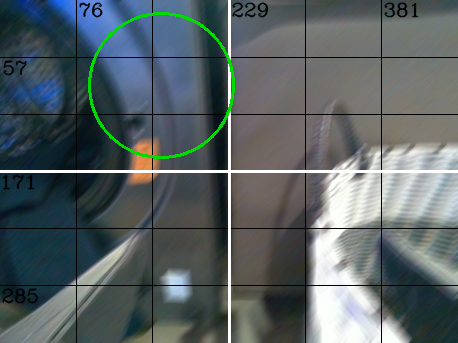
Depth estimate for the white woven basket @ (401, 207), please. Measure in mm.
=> Maybe 427 millimeters.
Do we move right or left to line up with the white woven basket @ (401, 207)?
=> Right.
